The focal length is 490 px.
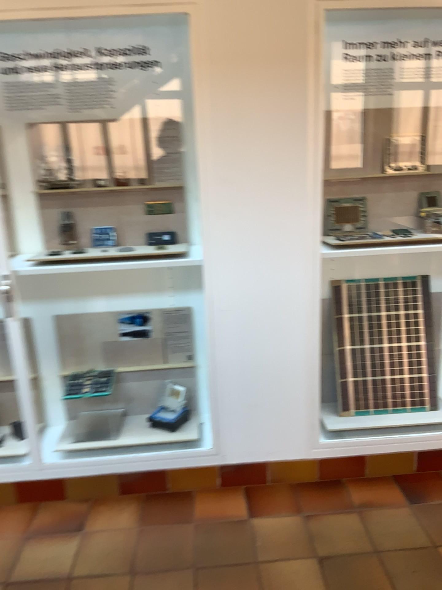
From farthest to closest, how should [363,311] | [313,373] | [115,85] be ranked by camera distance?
[363,311]
[313,373]
[115,85]

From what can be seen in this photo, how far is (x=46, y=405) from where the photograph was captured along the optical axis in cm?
268

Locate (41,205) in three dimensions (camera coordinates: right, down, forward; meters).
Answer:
(-0.86, -0.40, 2.39)

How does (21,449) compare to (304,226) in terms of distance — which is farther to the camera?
(21,449)

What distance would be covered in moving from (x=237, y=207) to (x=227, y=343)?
0.62 metres

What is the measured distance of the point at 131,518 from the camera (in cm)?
225

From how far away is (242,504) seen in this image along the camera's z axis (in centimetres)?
231

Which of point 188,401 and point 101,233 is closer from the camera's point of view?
point 101,233

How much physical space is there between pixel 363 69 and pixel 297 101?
0.60m

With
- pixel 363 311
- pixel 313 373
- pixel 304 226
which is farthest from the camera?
pixel 363 311

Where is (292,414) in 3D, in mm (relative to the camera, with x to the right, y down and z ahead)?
(349, 608, 2383)

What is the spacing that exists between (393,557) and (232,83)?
2010 mm

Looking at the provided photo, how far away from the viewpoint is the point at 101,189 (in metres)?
2.38

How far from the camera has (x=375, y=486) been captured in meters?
2.40

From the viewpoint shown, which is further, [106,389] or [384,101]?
[106,389]

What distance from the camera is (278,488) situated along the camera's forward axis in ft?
7.89

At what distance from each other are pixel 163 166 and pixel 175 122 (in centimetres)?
21

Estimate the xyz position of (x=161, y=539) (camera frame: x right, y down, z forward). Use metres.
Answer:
(-0.25, 1.07, 2.12)

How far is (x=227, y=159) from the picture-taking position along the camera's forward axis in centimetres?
206

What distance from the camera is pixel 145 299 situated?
2574 mm

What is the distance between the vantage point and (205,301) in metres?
2.23

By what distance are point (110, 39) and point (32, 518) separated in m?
2.19

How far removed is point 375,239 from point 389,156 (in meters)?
0.42
